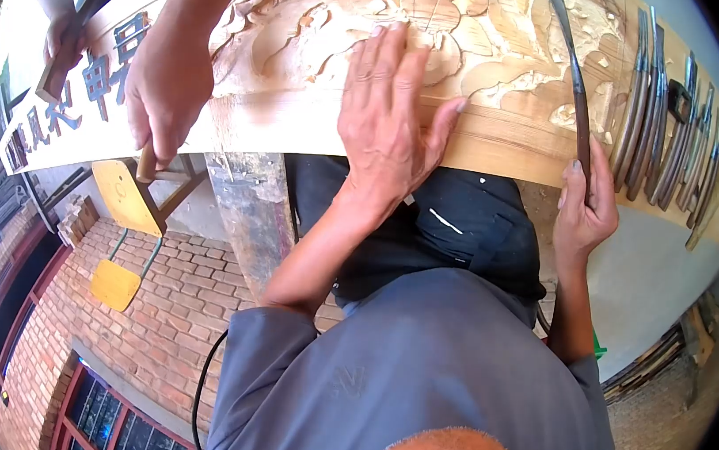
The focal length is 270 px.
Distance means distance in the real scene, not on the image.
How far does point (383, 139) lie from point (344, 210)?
4.07 inches

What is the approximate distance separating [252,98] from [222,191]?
0.666 feet

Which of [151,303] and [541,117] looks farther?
[151,303]

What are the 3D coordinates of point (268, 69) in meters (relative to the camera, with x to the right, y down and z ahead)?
(-0.099, -0.175, 0.256)

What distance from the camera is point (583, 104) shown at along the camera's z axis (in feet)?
0.58

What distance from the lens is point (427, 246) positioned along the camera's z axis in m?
0.41

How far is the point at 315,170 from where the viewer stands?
400 millimetres

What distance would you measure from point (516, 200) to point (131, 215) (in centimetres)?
123.4

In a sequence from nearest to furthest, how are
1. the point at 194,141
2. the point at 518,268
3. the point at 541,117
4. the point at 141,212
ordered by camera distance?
the point at 541,117
the point at 194,141
the point at 518,268
the point at 141,212

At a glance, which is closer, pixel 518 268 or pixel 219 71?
pixel 219 71

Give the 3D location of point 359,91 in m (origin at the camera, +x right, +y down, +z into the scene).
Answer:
(0.001, -0.118, 0.220)

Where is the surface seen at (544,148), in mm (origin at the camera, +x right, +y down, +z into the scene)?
(212, -87, 247)

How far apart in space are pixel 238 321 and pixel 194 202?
1250 millimetres

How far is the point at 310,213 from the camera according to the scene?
44.1 cm

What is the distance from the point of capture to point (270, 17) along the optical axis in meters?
0.21

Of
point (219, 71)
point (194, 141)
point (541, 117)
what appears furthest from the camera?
point (194, 141)

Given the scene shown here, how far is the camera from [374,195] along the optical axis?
271 millimetres

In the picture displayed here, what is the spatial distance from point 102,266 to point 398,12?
1292 millimetres

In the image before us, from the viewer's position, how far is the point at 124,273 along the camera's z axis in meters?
0.74

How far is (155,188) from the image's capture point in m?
1.22

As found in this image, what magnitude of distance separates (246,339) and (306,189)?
24.1cm

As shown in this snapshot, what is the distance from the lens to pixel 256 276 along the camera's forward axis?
57.3 centimetres

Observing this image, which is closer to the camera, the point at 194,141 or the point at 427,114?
the point at 427,114
